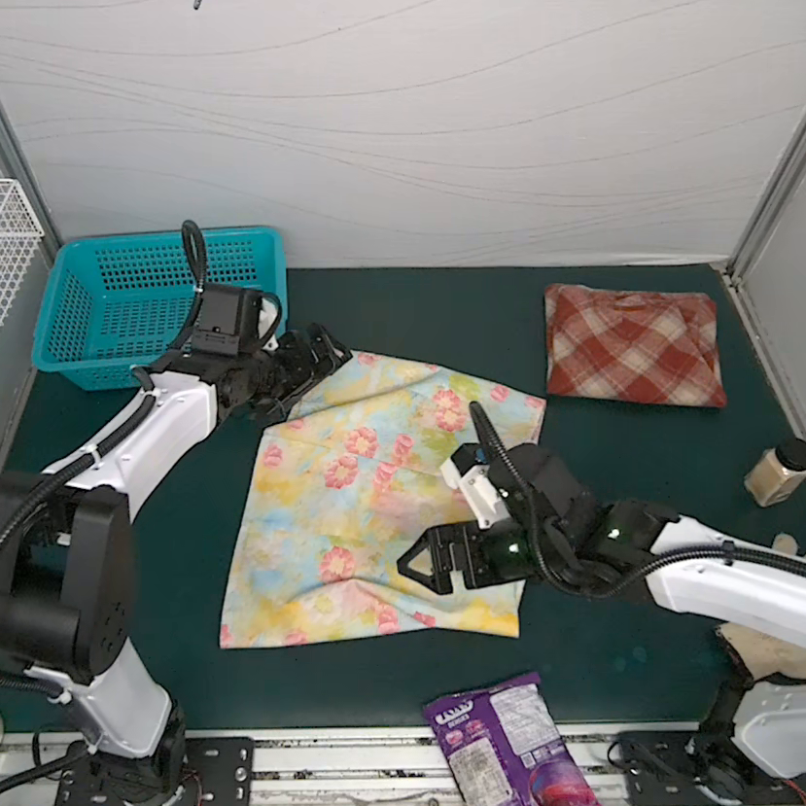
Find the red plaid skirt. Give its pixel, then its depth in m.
(637, 344), 1.107 m
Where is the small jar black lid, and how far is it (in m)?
(783, 469), 0.901 m
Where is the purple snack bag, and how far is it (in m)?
(519, 780), 0.725 m
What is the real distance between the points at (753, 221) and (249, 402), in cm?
92.0
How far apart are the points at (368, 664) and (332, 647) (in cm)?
4.7
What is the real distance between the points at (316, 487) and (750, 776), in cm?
56.5
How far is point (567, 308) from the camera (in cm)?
112.8
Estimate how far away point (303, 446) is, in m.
0.989
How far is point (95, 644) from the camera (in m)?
0.464
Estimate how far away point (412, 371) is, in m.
1.072
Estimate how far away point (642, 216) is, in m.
1.189
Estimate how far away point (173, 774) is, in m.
0.673
